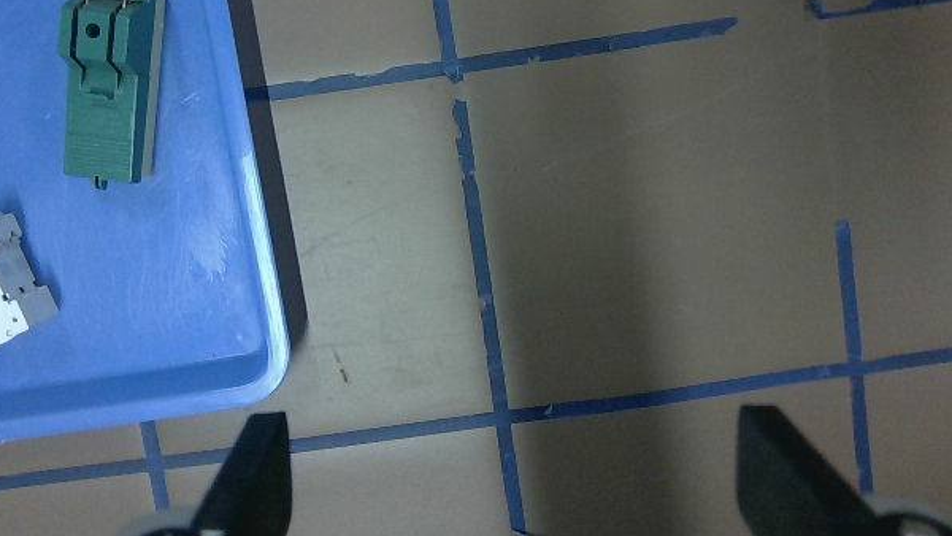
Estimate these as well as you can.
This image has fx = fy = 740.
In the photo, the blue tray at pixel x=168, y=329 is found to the left of the gripper.
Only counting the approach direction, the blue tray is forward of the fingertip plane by three hundred twenty-two millimetres.
